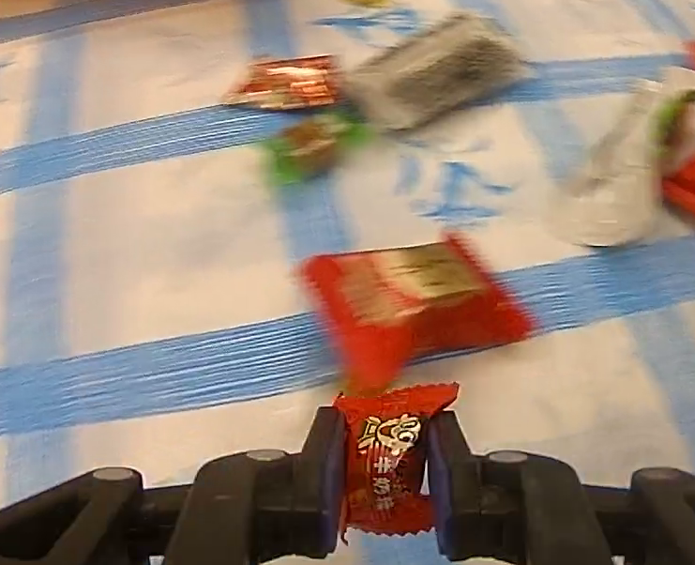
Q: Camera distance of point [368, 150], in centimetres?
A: 29 cm
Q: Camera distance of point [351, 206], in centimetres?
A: 27 cm
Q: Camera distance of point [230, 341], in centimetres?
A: 24 cm
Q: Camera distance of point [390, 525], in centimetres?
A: 14 cm
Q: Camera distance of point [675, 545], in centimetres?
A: 7 cm
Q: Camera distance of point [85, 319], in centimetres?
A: 24 cm
